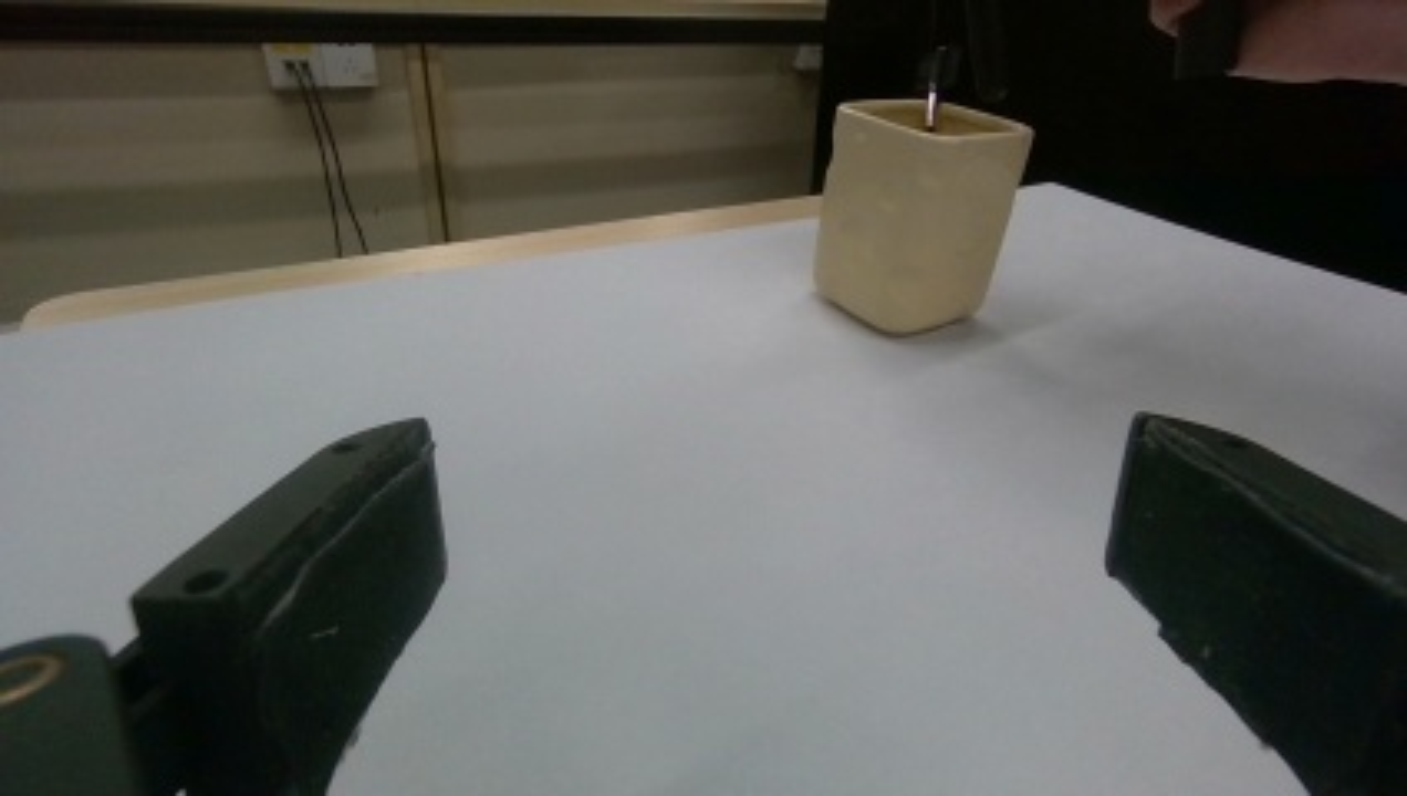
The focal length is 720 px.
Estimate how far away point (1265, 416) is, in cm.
35.3
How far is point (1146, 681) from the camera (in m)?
0.215
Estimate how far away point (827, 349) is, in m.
0.379
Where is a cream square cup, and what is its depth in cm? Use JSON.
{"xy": [917, 210], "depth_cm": 35.3}
